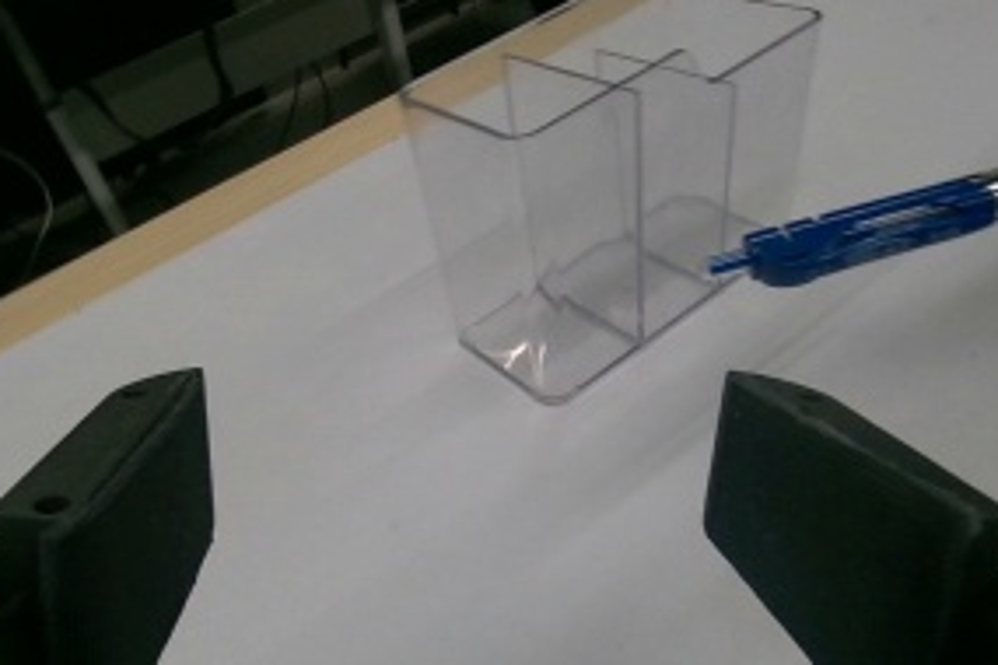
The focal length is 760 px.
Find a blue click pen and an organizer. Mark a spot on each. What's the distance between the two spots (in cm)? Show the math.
Blue click pen: pixel (796, 250), depth ≈ 17.6 cm
Organizer: pixel (607, 131), depth ≈ 20.9 cm
Gap across the image ≈ 5.3 cm
Depth gap = 20.9 - 17.6 = 3.3 cm
Distance = sqrt(gap across the image^2 + depth gap^2) = sqrt(5.3^2 + 3.3^2) = 6.2 cm
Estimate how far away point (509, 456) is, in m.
0.26
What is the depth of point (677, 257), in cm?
26.3
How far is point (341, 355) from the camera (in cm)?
31.5
